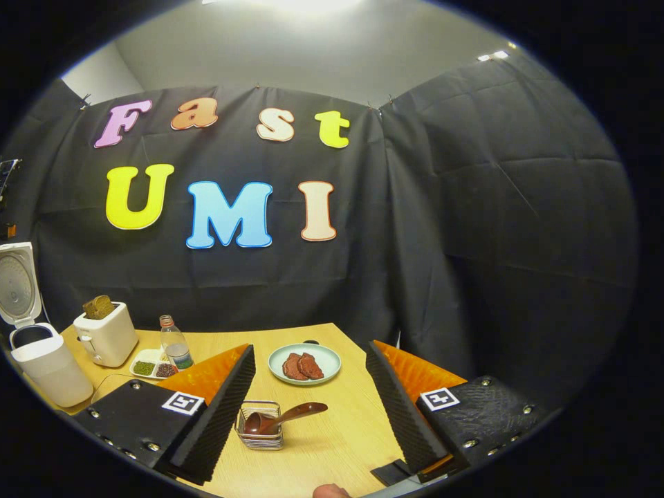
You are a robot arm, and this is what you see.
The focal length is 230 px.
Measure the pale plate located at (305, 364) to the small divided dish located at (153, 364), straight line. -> approx 43.9 centimetres
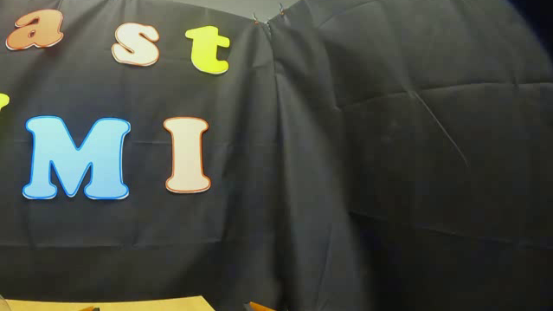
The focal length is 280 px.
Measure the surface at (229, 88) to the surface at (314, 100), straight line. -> approx 34.7 centimetres
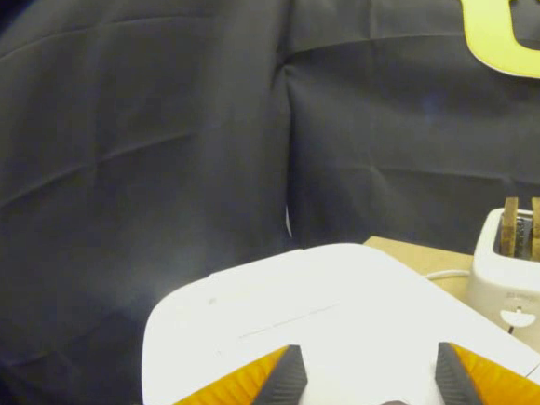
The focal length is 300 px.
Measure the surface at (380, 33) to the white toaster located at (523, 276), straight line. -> approx 73.6 centimetres
